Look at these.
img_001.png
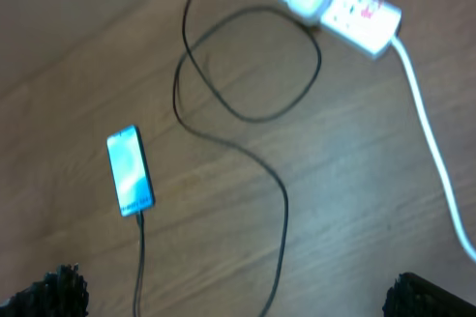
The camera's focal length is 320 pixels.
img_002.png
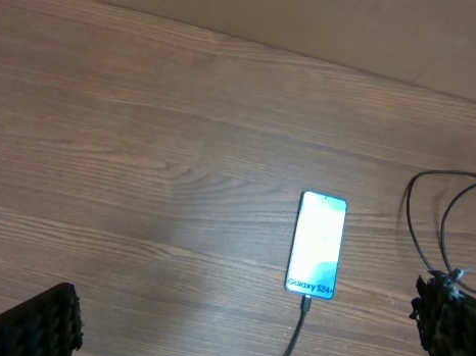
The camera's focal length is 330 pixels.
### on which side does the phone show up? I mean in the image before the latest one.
left

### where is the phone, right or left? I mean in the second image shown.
right

